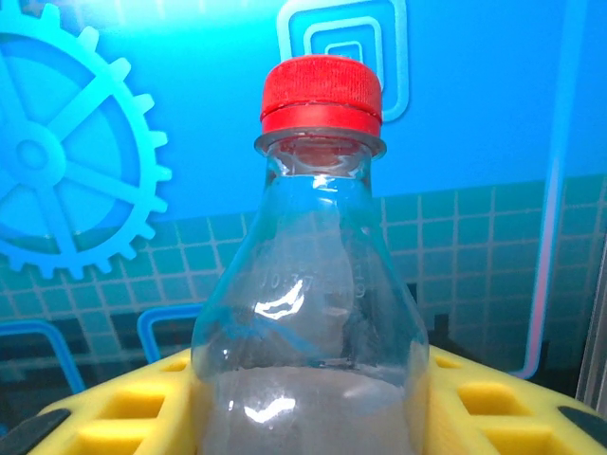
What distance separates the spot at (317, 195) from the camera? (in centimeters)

approx. 8.0 cm

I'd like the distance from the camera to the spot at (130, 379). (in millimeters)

approx. 74 mm

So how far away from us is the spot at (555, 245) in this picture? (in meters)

approx. 0.394 m

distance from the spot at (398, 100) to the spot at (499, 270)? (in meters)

approx. 0.219 m

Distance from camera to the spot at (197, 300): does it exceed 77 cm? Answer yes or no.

no

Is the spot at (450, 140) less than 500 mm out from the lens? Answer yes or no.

yes

